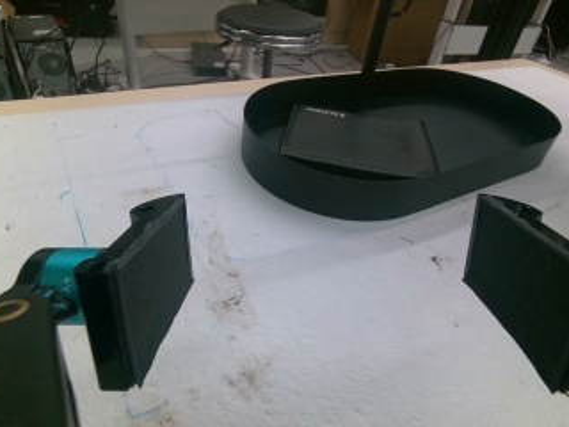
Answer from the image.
Question: What's the camera depth reading for the surface at (331, 249), in centimetres?
Answer: 21.9 centimeters

Question: What's the camera depth reading for the tray at (319, 189), in centimetres?
Answer: 23.1 centimeters

Question: What's the camera depth reading for the surface at (216, 303), in centimetres?
Answer: 18.3 centimeters

Question: What's the camera depth reading for the surface at (63, 79), in centimetres?
Answer: 136.7 centimeters

